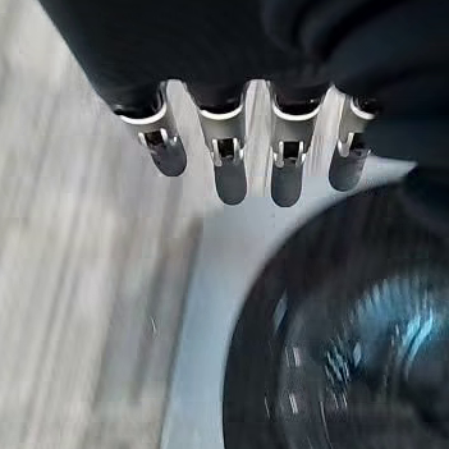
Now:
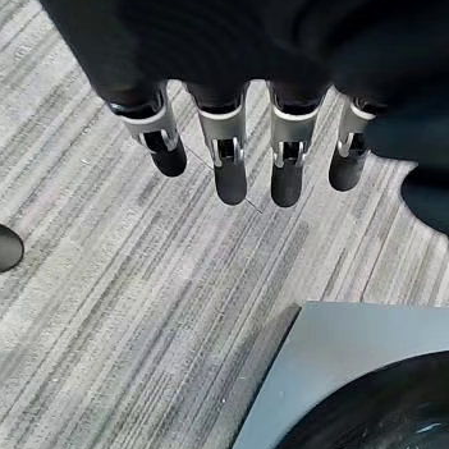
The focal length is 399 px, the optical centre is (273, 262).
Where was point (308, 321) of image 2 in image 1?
[214, 231]
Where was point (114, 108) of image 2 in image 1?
on the gripper
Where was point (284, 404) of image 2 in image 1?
[208, 306]
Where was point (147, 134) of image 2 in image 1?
on the gripper
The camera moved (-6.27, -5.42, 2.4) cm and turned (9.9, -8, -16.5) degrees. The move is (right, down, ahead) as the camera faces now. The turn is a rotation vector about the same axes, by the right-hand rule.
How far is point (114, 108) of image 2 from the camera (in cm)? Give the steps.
In image 1: it moves with the camera, so can't triangulate
Estimated depth ~ 11.6 cm
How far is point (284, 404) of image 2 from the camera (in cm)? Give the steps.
In image 1: (208, 306)
Lens distortion: small
Corrected for the turn = (208, 306) rotated by (-9.9, 8, 16.5) degrees = (243, 363)
Parallax in x = 243 - 284 = -41 px
Pixels from centre = 243 - 273 = -30 px
Depth = (focal length * move right - pixels from centre * move ahead) / parallax = (399 * (-6.27) - (-30) * 2.4) / (-41) = (-2501.73 - (-72)) / (-41) = -2429.73 / (-41) = 59.3 cm
